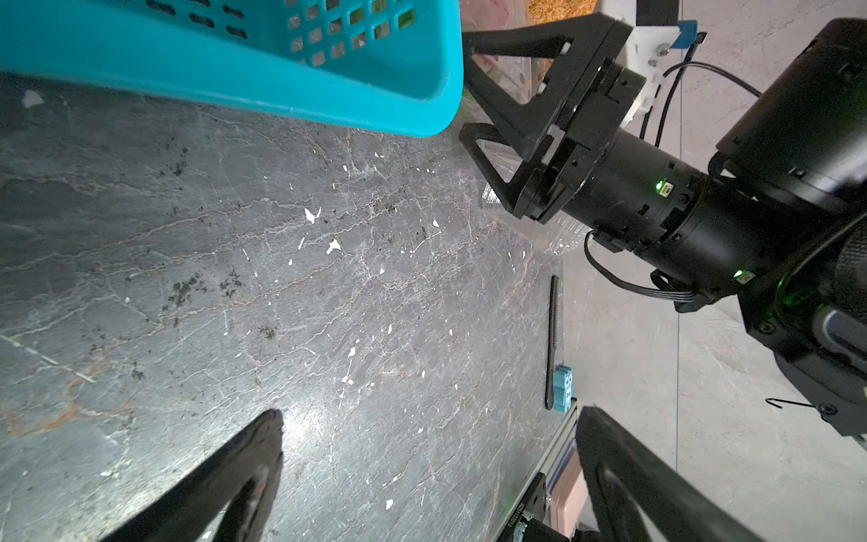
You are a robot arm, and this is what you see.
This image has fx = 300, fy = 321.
(1) how far do my fingers have to go to hit the teal basket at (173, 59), each way
Report lengths in m.
Solution: left by 0.052 m, up by 0.094 m, forward by 0.009 m
